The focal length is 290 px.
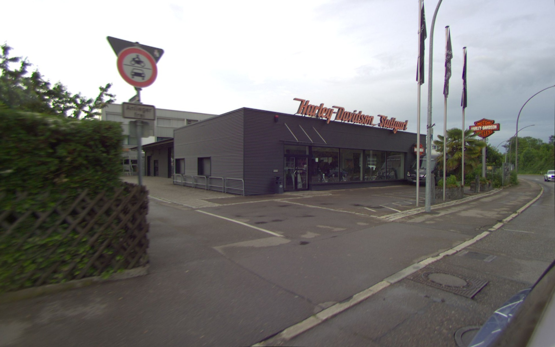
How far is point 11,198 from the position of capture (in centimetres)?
299

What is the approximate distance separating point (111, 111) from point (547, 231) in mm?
50392

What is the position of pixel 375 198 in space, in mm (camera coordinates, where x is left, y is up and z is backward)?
(-4828, -1282, -13578)

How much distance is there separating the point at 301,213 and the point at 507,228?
18.1 ft

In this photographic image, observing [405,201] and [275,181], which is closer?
[405,201]

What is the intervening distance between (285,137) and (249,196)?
13.3ft

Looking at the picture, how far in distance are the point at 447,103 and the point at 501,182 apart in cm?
1496

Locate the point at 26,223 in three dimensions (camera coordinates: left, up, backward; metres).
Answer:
(2.63, -0.54, -3.05)

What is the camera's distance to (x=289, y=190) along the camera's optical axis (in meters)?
16.7

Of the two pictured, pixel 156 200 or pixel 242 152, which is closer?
pixel 156 200

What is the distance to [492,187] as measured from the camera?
2243cm

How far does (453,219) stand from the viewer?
849 cm

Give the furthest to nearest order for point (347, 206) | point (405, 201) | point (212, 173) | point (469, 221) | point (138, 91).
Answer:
1. point (212, 173)
2. point (405, 201)
3. point (347, 206)
4. point (469, 221)
5. point (138, 91)

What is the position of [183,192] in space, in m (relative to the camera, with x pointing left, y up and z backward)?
(5.15, -1.24, -16.35)

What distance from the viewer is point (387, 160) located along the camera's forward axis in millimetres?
22722

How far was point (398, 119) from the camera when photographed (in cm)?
2246

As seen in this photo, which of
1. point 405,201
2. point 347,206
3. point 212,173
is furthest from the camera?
point 212,173

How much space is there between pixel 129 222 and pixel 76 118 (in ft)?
14.0

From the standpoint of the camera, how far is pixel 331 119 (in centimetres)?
1853

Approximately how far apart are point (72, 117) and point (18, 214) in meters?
1.62

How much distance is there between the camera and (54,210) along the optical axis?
10.5 ft

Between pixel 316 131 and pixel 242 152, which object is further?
pixel 316 131

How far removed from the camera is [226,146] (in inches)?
631
